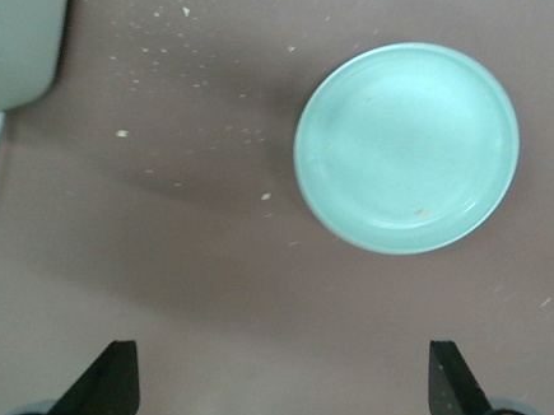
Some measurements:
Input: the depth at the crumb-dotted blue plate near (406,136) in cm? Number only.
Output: 46.3
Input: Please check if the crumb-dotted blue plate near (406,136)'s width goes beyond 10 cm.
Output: Yes
